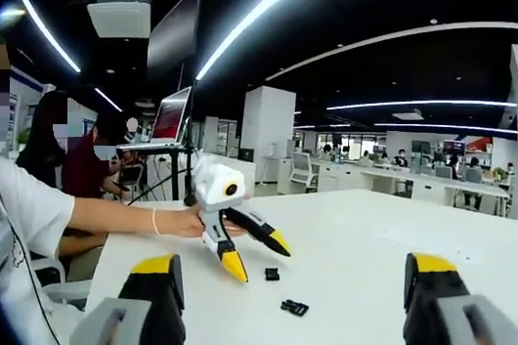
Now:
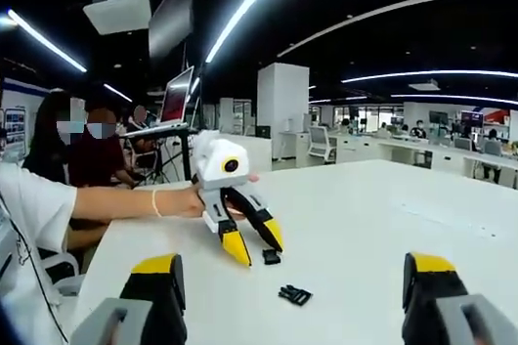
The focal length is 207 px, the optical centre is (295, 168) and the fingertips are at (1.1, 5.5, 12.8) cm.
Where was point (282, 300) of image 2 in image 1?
[283, 312]
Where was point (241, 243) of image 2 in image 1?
[239, 262]
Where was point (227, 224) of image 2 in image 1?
[226, 244]
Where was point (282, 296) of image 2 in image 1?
[283, 309]
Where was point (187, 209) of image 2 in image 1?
[186, 229]
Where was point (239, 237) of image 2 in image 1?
[237, 256]
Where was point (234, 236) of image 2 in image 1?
[232, 255]
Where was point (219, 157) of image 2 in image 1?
[221, 183]
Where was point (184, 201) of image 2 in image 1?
[183, 221]
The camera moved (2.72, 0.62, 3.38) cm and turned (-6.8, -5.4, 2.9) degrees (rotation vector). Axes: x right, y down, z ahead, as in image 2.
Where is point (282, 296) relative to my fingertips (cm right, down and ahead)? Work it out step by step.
Same point in image 1: (283, 309)
Lens distortion: large, but it has little effect on this depth
Corrected for the turn = (283, 309) rotated by (6.8, 5.4, -2.9) degrees = (309, 276)
Parallax in x = 309 - 282 = 27 px
Pixels from centre = 309 - 295 = 14 px
Depth = (focal length * move right - pixels from centre * move ahead) / parallax = (207 * 2.72 - 14 * 3.38) / 27 = (563.04 - 47.32) / 27 = 515.72 / 27 = 19.1 cm
Right of the camera: about -1.4 cm
Down from the camera: about 13.8 cm
Offset = (right, down, depth) - fingertips = (-1.4, 13.8, 19.1) - (1.1, 5.5, 12.8) = (-2.5, 8.3, 6.3) cm
Between the fingers? no
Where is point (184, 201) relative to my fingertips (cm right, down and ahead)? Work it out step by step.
Same point in image 1: (183, 221)
Lens distortion: large, but it has little effect on this depth
Corrected for the turn = (183, 221) rotated by (6.8, 5.4, -2.9) degrees = (211, 198)
Parallax in x = 211 - 184 = 27 px
Pixels from centre = 211 - 295 = -84 px
Depth = (focal length * move right - pixels from centre * move ahead) / parallax = (207 * 2.72 - (-84) * 3.38) / 27 = (563.04 - (-283.92)) / 27 = 846.96 / 27 = 31.4 cm
Right of the camera: about -18.9 cm
Down from the camera: about 5.7 cm
Offset = (right, down, depth) - fingertips = (-18.9, 5.7, 31.4) - (1.1, 5.5, 12.8) = (-20.0, 0.2, 18.6) cm
Between the fingers? no
